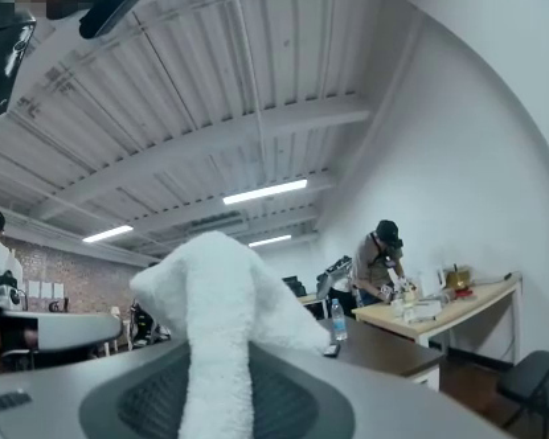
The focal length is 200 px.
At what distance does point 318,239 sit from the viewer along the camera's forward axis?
5552 millimetres

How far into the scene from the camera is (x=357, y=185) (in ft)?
10.890

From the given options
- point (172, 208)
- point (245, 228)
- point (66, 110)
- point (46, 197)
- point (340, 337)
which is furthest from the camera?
point (245, 228)

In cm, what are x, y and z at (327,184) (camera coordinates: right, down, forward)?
(106.2, -69.8, 407.2)

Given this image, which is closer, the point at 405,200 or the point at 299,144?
the point at 405,200

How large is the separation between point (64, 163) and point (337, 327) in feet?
11.606

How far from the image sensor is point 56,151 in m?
1.526

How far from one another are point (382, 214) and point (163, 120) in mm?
3087

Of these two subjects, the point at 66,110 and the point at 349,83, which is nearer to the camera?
the point at 66,110

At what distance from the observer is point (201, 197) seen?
3804mm

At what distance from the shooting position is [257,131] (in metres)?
2.252

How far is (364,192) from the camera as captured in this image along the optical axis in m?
3.178

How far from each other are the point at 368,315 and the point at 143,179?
3364 mm

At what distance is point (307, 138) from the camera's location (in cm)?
306.7

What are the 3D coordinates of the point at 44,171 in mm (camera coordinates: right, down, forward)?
(-3149, -811, 1629)

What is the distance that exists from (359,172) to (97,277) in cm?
604.3

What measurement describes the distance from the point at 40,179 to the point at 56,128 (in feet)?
3.864

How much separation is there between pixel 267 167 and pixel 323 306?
2.850 m

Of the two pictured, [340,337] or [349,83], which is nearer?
[340,337]

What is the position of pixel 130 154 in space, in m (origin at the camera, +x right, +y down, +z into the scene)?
(-1.873, -0.940, 2.177)

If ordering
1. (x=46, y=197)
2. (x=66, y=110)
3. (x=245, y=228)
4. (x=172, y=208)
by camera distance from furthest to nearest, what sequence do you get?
1. (x=245, y=228)
2. (x=172, y=208)
3. (x=46, y=197)
4. (x=66, y=110)

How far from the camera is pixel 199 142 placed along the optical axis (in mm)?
2221

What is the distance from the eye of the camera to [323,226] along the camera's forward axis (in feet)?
17.723
